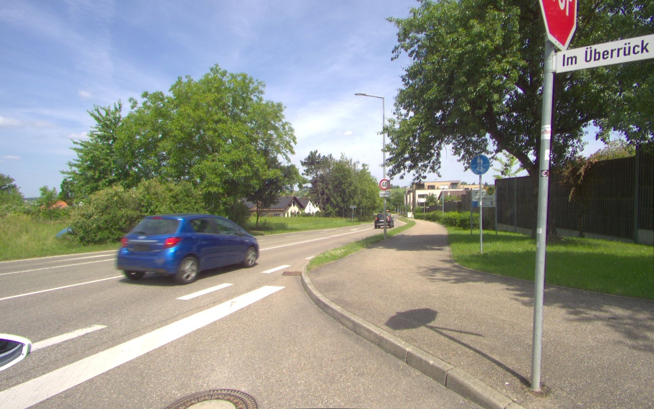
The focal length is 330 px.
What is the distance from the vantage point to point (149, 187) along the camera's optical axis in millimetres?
17473

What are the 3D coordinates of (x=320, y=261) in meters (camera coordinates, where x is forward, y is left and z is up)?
(9.33, 0.20, -1.35)

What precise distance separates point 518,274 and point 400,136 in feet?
22.0

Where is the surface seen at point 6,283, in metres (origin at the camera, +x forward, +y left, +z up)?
(7.03, 6.75, -1.46)

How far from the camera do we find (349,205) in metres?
70.3

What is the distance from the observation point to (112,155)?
973 inches

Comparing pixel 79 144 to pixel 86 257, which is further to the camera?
pixel 79 144

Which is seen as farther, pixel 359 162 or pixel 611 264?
pixel 359 162

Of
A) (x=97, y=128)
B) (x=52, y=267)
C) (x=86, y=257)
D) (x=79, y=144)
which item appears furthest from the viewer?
(x=97, y=128)

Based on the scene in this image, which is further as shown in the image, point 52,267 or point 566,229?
point 566,229

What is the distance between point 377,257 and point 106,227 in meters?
12.3

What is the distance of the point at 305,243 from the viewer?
18.1 metres

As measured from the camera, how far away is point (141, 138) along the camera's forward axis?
2095cm

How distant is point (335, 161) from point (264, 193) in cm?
4796

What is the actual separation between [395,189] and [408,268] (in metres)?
10.3

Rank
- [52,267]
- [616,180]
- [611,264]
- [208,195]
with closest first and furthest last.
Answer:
[611,264]
[52,267]
[616,180]
[208,195]

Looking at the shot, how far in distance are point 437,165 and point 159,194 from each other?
14474 millimetres

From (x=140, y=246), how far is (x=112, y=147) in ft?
74.4

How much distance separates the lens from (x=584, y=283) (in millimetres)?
5110

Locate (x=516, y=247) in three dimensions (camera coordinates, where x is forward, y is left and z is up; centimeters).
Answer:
(1102, -622, -117)

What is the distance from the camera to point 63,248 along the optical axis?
13.2 m

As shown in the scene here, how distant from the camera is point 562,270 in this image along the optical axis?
6.44 metres

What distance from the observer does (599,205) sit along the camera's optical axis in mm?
14437
